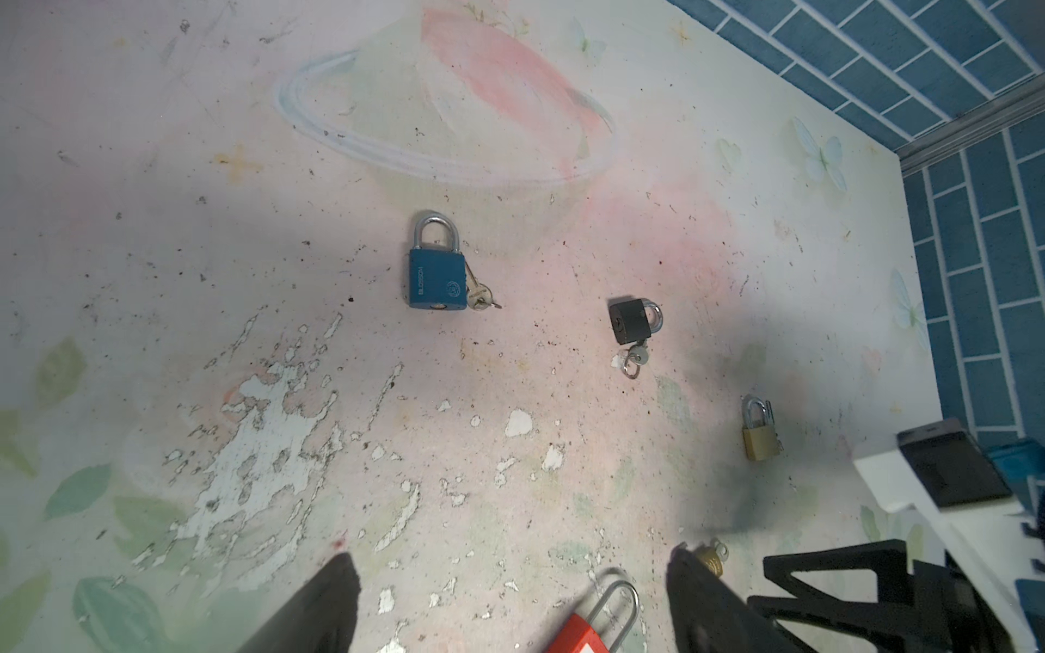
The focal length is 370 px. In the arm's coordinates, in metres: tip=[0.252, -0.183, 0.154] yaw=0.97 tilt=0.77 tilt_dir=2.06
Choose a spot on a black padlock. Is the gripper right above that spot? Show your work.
Black padlock: at (633, 322)
Spot straight below the gripper: (406, 493)
Error right in the image ≈ 0.170 m
Error up in the image ≈ 0.116 m
Image right, in the arm's axes = (cos(yaw), sin(yaw)) = (cos(0.97), sin(0.97)) = (0.565, 0.825)
Image up, in the arm's axes = (-sin(yaw), cos(yaw)) = (-0.825, 0.565)
Move = error right · image right + error up · image up = 0.170 · (0.565, 0.825) + 0.116 · (-0.825, 0.565) = (0.000, 0.206) m
New position = tip + move = (0.252, -0.183) + (0.000, 0.206) = (0.252, 0.023) m
Distance to move = √(0.000² + 0.206²) = 0.206 m
Lined up (within 0.02 m)? 0.206 ≥ 0.02, so no
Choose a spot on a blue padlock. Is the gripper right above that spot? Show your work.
Blue padlock: at (436, 276)
Spot straight below the gripper: (406, 493)
Error right in the image ≈ 0.009 m
Error up in the image ≈ 0.127 m
Image right, in the arm's axes = (cos(yaw), sin(yaw)) = (cos(0.97), sin(0.97)) = (0.565, 0.825)
Image up, in the arm's axes = (-sin(yaw), cos(yaw)) = (-0.825, 0.565)
Move = error right · image right + error up · image up = 0.009 · (0.565, 0.825) + 0.127 · (-0.825, 0.565) = (-0.100, 0.079) m
New position = tip + move = (0.252, -0.183) + (-0.100, 0.079) = (0.152, -0.104) m
Distance to move = √((-0.100)² + 0.079²) = 0.127 m
Lined up (within 0.02 m)? 0.127 ≥ 0.02, so no
